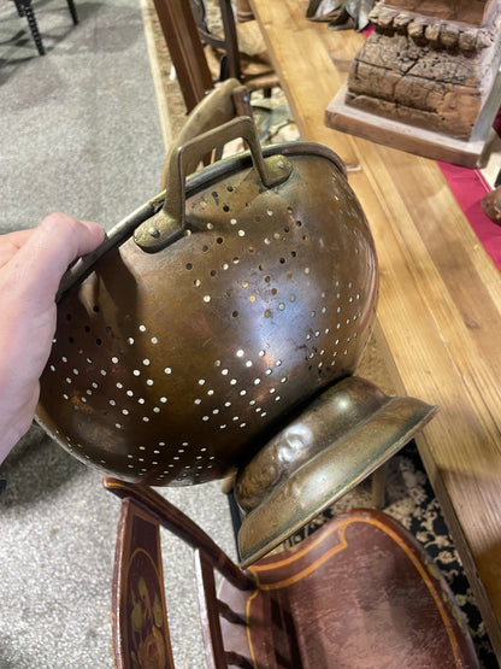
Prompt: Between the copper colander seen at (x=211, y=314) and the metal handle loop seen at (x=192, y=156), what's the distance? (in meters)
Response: 0.097 m

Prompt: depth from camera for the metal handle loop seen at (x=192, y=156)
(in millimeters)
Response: 500 mm

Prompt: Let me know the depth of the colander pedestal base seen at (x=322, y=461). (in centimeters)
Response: 52.5 cm

